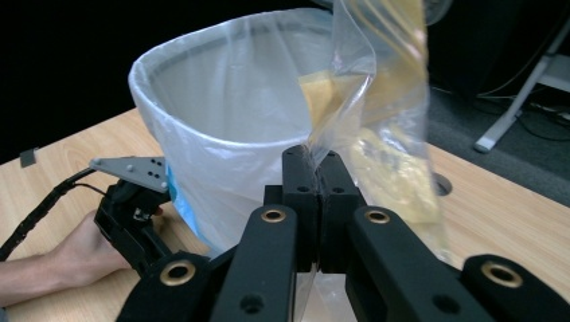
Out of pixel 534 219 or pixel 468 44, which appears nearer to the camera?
pixel 534 219

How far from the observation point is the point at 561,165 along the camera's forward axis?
4.345ft

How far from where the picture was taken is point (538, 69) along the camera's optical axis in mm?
1351

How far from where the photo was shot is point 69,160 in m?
0.503

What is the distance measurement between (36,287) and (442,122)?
1723 millimetres

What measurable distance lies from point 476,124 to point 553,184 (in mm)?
449

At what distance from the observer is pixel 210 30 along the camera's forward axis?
27.5cm

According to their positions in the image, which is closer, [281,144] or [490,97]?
[281,144]

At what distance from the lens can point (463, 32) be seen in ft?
4.769

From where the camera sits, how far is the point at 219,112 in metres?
0.319

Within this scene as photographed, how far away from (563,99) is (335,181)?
2177 mm

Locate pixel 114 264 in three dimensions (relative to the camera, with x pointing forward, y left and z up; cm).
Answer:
(31.8, 18.6, -11.5)

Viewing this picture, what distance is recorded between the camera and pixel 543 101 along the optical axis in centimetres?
163.1

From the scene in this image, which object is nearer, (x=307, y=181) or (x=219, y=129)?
(x=307, y=181)

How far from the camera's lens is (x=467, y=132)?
4.956ft

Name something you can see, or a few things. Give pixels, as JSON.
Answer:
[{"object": "clear bag", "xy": [375, 99]}]

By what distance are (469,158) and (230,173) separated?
1510mm

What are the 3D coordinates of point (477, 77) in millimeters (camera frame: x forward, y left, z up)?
(1438, -960, 416)
